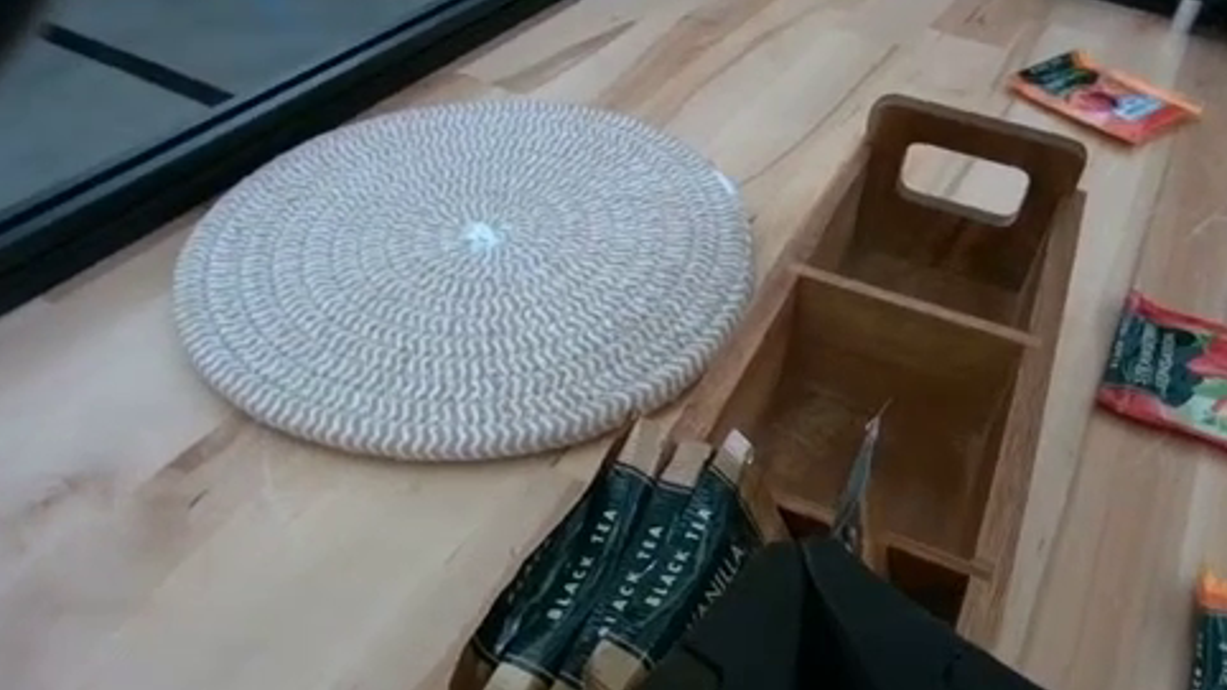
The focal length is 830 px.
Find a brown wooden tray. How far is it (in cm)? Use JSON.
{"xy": [907, 306], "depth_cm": 22.2}
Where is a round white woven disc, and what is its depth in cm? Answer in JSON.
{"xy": [464, 278], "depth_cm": 27.8}
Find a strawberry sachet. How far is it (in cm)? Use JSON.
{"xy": [1200, 378], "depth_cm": 27.4}
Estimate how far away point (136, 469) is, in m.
0.227
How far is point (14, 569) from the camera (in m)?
0.205
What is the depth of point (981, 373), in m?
0.227
